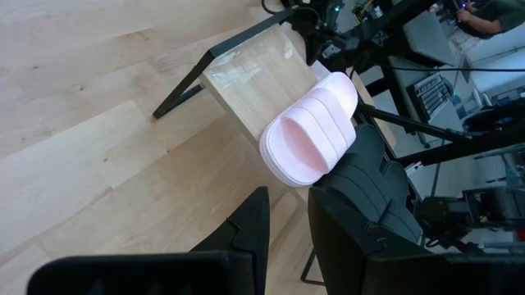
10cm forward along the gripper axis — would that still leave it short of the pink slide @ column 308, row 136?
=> Yes
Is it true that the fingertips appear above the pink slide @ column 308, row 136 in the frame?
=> No.
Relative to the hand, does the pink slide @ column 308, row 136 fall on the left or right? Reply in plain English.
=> Confirmed: right.
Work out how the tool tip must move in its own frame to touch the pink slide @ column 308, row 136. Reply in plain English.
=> Shift 4.2cm right, 3.8cm down and 20.9cm forward.
